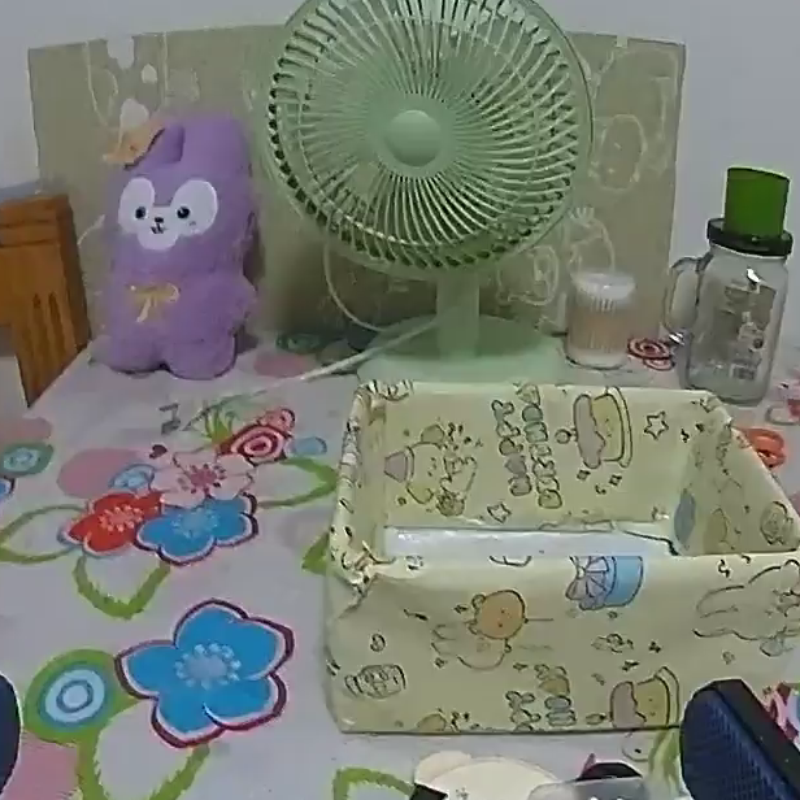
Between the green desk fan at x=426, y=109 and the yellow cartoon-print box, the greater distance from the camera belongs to the green desk fan.
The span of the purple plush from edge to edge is 11.2 cm.
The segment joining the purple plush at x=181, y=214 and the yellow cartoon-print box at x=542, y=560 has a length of 46.5 cm.
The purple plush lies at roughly 62.6 cm from the camera.
